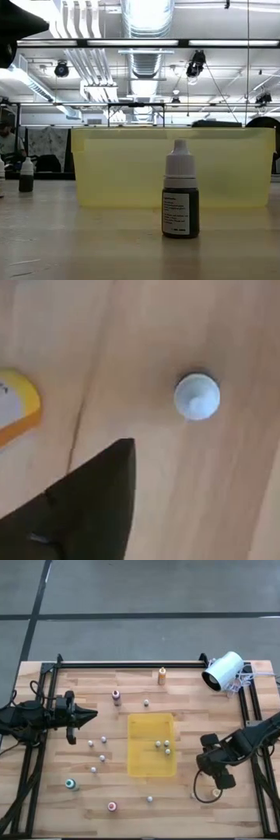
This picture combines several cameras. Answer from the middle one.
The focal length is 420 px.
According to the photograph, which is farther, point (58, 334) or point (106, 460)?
point (58, 334)

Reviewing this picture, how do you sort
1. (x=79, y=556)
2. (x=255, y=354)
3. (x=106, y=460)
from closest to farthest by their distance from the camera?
(x=79, y=556) → (x=106, y=460) → (x=255, y=354)

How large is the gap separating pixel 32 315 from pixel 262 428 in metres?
0.118

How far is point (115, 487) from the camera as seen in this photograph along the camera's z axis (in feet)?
0.275

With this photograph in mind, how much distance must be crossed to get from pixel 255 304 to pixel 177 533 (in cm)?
11.5

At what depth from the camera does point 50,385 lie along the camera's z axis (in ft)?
0.654

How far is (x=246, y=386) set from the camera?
18.7cm

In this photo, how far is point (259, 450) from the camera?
0.192m

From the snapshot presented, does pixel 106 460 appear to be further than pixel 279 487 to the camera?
No

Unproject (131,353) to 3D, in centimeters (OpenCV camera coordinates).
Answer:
(-0.4, -3.1, 19.1)

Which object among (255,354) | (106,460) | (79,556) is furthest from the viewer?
(255,354)

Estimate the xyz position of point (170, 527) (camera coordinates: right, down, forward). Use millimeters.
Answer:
(16, 52, 206)

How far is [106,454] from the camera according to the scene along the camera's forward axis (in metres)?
0.096

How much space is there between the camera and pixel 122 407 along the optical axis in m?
0.197

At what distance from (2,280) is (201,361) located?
3.84 inches

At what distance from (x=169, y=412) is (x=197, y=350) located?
31 millimetres

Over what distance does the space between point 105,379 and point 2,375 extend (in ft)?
0.148

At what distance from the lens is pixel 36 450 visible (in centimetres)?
20.7

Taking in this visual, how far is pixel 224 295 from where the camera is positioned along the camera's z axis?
0.180m

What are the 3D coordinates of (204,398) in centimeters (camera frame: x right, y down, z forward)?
(2.4, -0.8, 14.9)

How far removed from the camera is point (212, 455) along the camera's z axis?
19.6cm

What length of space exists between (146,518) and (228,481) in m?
0.044
